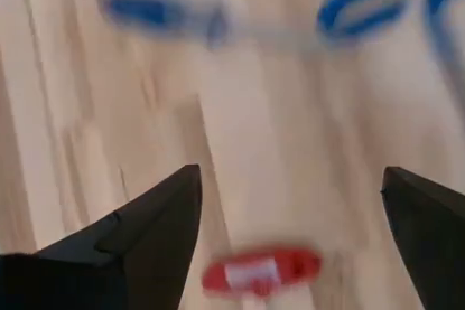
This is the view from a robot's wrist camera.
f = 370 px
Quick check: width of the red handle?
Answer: From the image, the width of the red handle is estimated at 26 mm.
